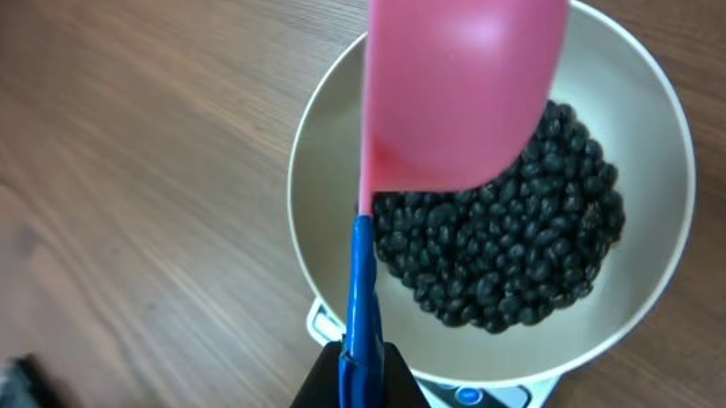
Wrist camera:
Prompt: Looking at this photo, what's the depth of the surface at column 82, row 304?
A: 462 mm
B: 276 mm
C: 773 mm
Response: A: 462 mm

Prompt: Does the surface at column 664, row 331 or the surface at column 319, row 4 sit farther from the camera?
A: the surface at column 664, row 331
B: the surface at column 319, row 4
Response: B: the surface at column 319, row 4

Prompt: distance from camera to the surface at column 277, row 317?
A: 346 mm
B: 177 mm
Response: A: 346 mm

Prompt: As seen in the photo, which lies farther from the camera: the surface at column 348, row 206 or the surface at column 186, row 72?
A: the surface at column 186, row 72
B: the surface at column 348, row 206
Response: A: the surface at column 186, row 72

